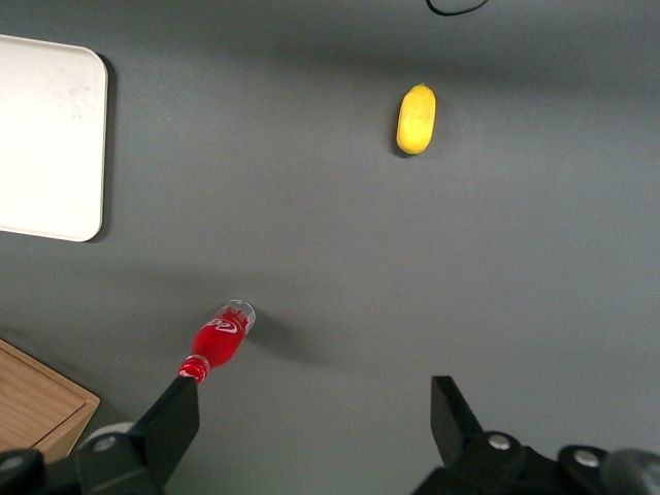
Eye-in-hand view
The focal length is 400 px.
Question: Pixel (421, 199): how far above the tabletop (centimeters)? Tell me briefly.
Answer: It's 0.0 cm up.

